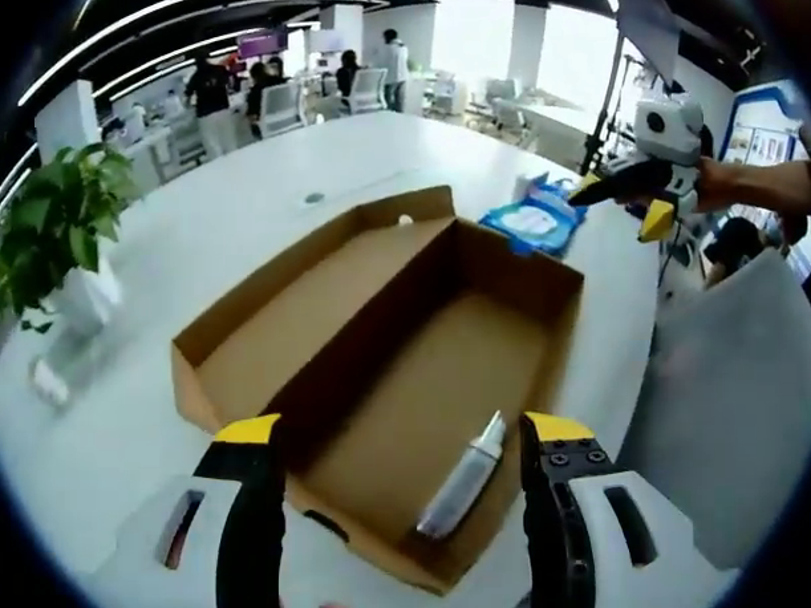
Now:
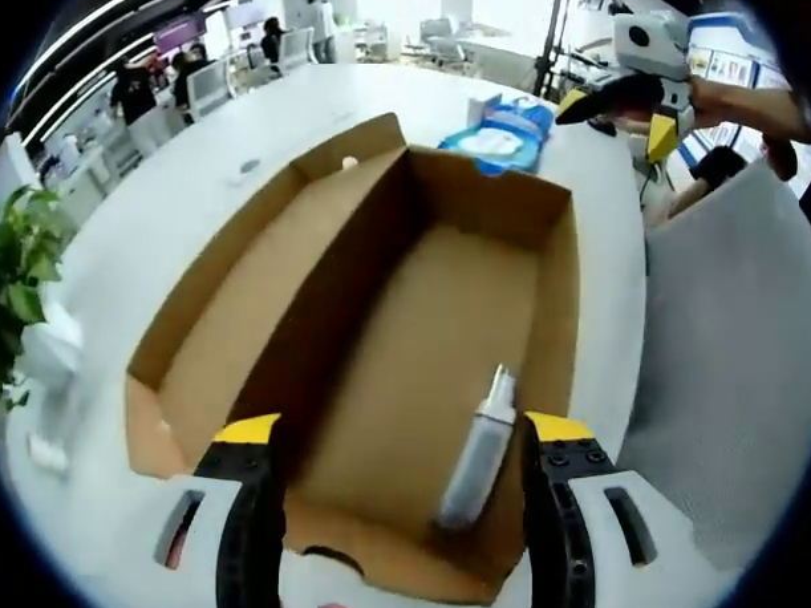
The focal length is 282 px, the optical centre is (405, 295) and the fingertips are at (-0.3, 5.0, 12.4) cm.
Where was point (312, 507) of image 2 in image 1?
[316, 495]
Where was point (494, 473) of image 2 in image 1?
[473, 497]
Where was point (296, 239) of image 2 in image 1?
[348, 279]
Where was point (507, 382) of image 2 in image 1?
[500, 426]
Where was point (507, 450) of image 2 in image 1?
[488, 480]
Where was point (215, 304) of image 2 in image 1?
[263, 315]
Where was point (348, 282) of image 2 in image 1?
[385, 325]
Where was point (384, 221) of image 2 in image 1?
[425, 279]
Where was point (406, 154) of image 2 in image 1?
[454, 224]
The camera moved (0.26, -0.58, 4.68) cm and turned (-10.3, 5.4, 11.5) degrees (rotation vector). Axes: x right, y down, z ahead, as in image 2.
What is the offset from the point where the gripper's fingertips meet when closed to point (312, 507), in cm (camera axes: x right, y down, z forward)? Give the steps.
Same point in image 1: (316, 495)
Lens distortion: noticeable, but triangulation still works here
Without the rotation = (316, 495) rotated by (10.3, -5.4, -11.5) degrees = (331, 446)
Disparity in y = 446 - 507 = -61 px
Pixels from centre = 446 - 295 = 151 px
Depth = (focal length × move down - pixels from centre × move ahead) / disparity = (282 × (-0.58) - 151 × 4.68) / (-61) = (-163.56 - 706.68) / (-61) = -870.24 / (-61) = 14.3 cm
Right of the camera ≈ -6.3 cm
Down from the camera ≈ 14.4 cm
From the fingertips = (right, down, depth) - fingertips = (-6.3, 14.4, 14.3) - (-0.3, 5.0, 12.4) = (-6.0, 9.4, 1.9) cm
If I closed now, would that point be between the fingertips? no
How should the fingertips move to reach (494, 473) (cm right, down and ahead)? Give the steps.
Same point in image 1: (473, 497)
Lens distortion: too large to triangulate
Estimated depth ≈ 14.7 cm
Right of the camera ≈ 5.7 cm
Down from the camera ≈ 11.3 cm
From the fingertips = (right, down, depth) - fingertips = (5.7, 11.3, 14.7) - (-0.3, 5.0, 12.4) = (6.0, 6.3, 2.3) cm
If I closed now, would that point be between the fingertips? no
